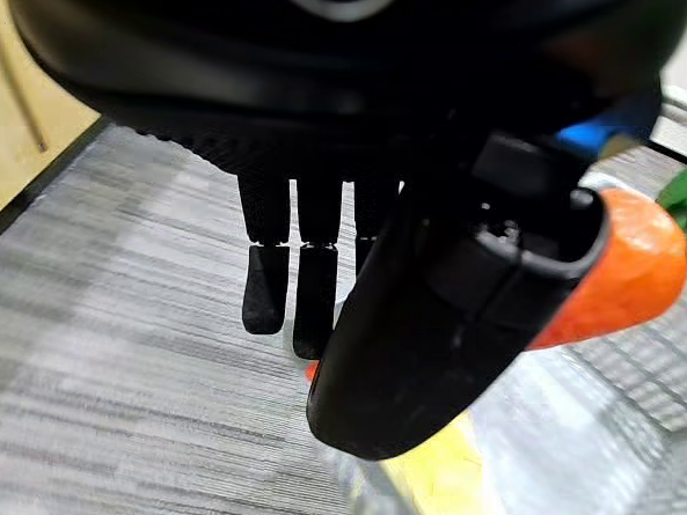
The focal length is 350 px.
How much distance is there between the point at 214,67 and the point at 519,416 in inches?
35.11

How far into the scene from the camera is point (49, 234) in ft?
2.376

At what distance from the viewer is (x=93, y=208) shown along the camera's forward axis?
0.783 meters

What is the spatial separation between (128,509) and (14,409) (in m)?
0.236

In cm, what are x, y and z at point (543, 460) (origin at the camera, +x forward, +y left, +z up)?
(70.5, -41.8, -42.2)

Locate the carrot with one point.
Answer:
(616, 273)

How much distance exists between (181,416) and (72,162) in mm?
618

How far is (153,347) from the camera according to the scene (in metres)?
0.648

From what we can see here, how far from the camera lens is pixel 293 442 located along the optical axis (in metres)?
0.613

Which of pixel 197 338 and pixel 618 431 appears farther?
pixel 618 431

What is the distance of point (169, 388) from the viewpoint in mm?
616

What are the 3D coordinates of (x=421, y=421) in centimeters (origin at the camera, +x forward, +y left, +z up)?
(7.6, -1.7, -3.6)

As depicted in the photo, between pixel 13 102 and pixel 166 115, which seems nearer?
pixel 166 115

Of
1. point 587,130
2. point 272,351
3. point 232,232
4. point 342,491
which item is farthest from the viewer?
point 232,232

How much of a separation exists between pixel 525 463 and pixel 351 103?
0.860 metres

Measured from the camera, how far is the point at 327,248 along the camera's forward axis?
153 millimetres

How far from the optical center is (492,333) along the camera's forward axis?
6.0 centimetres

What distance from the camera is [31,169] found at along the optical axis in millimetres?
683
